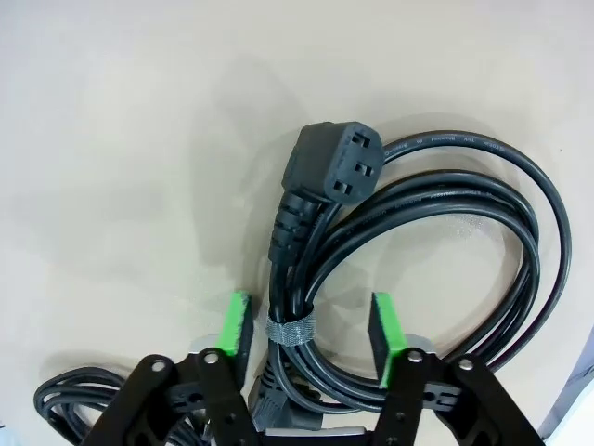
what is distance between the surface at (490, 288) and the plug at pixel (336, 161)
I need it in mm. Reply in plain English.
Looks like 126 millimetres.
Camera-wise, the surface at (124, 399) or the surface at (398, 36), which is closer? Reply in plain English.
The surface at (124, 399) sits closer.
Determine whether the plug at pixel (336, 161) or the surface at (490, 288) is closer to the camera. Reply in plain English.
It looks like the plug at pixel (336, 161) is nearer.
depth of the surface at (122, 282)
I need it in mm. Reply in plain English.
Depth: 142 millimetres.
